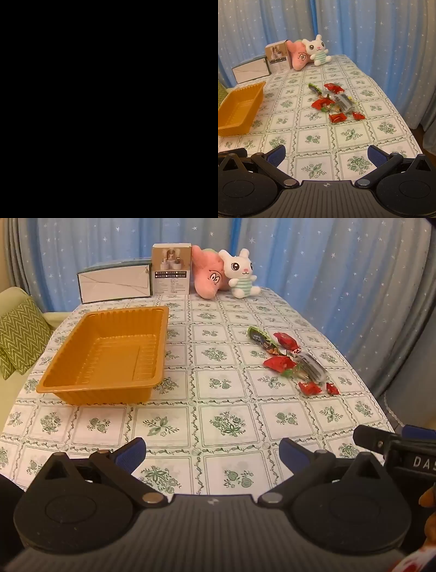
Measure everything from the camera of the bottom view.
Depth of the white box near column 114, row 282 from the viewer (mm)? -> 569 mm
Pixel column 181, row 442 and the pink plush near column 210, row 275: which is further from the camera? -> the pink plush near column 210, row 275
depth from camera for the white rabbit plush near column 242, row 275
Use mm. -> 619 mm
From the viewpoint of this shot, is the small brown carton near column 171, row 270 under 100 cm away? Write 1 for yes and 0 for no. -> 1
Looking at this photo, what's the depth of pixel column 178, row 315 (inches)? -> 21.1 in
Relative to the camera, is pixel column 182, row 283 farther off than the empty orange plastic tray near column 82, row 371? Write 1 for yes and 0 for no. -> 1
